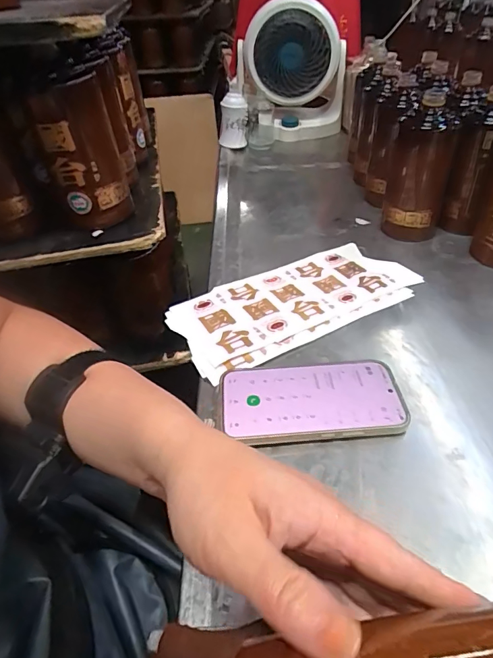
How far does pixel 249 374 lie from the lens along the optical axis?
38.5 centimetres

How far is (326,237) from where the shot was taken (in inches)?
23.42

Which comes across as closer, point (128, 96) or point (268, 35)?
point (128, 96)

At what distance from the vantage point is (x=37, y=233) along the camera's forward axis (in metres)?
0.490

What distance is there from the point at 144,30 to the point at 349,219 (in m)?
1.287

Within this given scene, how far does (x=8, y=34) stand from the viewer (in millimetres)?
331

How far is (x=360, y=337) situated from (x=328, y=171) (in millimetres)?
468

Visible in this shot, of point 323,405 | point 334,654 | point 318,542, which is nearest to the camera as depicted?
point 334,654

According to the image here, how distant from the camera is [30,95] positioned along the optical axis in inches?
15.05

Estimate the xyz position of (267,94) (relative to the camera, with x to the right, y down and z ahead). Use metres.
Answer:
(0.045, -0.509, 0.857)

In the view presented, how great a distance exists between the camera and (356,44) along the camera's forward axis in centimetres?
92.3

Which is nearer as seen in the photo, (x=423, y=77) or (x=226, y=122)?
(x=423, y=77)

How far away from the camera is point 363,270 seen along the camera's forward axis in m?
0.525

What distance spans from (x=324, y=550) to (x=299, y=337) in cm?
26.1

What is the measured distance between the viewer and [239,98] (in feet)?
2.571

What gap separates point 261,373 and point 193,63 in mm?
1548

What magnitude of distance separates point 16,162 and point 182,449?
0.417 m

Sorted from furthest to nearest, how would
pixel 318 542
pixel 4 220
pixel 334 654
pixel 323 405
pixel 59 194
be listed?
pixel 59 194, pixel 4 220, pixel 323 405, pixel 318 542, pixel 334 654

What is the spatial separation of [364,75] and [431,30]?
57.0cm

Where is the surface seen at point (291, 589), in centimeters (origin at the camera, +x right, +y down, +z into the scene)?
(1.7, 9.8, 16.6)

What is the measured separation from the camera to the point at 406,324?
454mm

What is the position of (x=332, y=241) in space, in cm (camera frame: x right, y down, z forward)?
(12.5, -12.7, 58.5)
